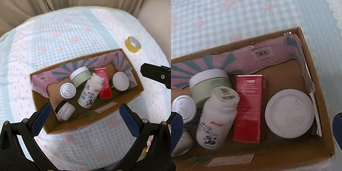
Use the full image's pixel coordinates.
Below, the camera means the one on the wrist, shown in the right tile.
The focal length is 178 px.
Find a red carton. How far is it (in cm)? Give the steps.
Position in the image: (249, 108)
Edges: (247, 142), (249, 74)
Span in the image = √((249 − 247)² + (142 − 74)²) = 68 px
Actual span ≈ 10.6 cm
Distance from the camera = focal length × actual span ÷ span in the image = 178 × 10.6 ÷ 68 = 27.7 cm
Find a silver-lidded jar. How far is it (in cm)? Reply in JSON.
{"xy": [183, 106], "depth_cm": 28.4}
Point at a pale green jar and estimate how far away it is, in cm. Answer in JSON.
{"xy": [209, 85], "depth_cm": 26.7}
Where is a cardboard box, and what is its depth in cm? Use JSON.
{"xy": [294, 164], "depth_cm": 17.4}
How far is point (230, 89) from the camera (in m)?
0.26
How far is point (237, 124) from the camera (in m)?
0.26
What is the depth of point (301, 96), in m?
0.24
